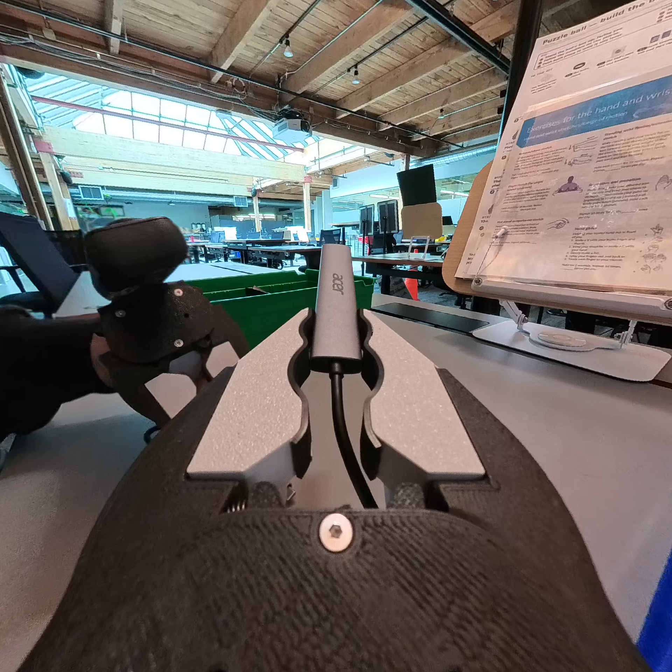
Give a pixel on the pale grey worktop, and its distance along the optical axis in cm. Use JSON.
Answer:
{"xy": [545, 436], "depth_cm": 25.2}

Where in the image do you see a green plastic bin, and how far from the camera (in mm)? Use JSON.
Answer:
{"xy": [276, 301], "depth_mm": 369}

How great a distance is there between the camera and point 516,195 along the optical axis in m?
0.422

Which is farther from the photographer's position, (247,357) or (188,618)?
(247,357)

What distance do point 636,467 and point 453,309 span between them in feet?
1.623

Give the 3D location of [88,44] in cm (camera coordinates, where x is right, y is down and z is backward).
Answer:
(-311.5, -366.6, -354.7)

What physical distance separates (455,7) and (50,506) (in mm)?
5366

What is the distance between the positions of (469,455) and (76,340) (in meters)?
0.292

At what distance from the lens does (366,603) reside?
42 mm

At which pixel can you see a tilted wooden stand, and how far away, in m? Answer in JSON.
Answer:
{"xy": [466, 231], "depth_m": 0.465}

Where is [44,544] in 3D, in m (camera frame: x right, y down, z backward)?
(-0.172, 0.123, -0.167)

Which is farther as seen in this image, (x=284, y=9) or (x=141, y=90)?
(x=141, y=90)

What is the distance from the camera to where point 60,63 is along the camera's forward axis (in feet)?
11.376

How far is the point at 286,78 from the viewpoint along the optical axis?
188.65 inches

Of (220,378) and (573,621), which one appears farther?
(220,378)

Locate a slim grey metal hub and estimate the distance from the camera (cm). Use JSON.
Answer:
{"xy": [334, 301], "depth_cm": 13.7}

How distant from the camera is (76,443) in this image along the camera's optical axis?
249 millimetres

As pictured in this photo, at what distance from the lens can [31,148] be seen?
467.6 cm

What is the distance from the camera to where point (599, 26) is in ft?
1.376

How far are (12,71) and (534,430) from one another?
637.8cm

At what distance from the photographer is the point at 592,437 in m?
0.250
